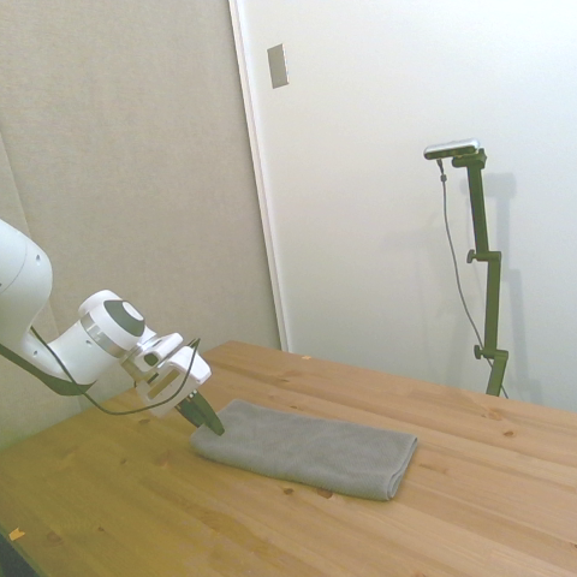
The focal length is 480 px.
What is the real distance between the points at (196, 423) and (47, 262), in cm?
43.6
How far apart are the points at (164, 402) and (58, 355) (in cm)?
23.0
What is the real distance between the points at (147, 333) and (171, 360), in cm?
8.8
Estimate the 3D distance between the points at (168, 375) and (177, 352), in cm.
5.7
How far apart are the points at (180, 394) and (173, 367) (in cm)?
6.1
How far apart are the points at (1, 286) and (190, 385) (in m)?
0.375
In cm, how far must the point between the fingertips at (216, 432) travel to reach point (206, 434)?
2.2
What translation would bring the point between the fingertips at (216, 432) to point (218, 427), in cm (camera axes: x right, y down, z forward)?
0.6, -1.5, -2.0
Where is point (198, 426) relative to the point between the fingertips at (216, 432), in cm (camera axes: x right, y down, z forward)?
-3.5, -1.2, 0.0
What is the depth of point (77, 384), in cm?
77.7
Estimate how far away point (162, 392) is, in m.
0.907
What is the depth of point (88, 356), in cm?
77.0
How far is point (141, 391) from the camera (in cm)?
93.9
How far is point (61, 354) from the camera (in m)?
0.765
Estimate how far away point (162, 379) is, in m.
0.891
